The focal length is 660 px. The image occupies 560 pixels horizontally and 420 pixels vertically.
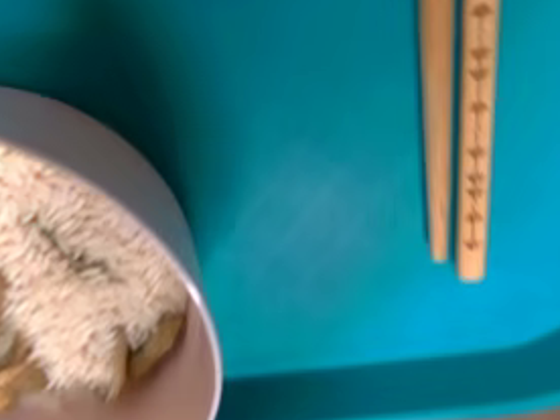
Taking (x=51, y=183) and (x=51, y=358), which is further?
(x=51, y=358)

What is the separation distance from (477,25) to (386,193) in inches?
1.82

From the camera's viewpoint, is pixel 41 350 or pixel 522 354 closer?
pixel 41 350

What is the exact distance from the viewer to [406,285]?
0.189 metres

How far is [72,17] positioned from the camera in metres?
0.150

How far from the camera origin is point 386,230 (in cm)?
17.9

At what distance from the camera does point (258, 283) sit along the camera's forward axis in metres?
0.189

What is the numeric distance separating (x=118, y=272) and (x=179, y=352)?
0.088 feet

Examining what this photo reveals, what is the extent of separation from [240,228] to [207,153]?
2.4cm

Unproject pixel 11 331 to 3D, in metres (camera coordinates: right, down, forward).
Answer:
(-0.072, 0.032, 0.169)

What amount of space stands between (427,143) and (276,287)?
0.059 meters

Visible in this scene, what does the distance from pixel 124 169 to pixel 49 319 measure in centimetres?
5.5

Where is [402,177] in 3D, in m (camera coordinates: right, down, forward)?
(0.031, -0.008, 0.171)

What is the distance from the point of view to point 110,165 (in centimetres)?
13.5

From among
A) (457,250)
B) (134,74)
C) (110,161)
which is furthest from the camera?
(457,250)

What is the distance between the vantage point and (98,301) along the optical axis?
169mm

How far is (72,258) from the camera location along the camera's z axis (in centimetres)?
16.3

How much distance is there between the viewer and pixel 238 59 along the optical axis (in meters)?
0.155

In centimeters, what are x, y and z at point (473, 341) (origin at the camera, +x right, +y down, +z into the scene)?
(5.8, 4.0, 20.0)

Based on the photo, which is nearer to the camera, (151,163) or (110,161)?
(110,161)

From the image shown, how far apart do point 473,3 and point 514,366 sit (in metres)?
0.109

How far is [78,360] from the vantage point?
177mm

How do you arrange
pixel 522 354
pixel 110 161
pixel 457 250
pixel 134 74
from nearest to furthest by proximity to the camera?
pixel 110 161
pixel 134 74
pixel 457 250
pixel 522 354
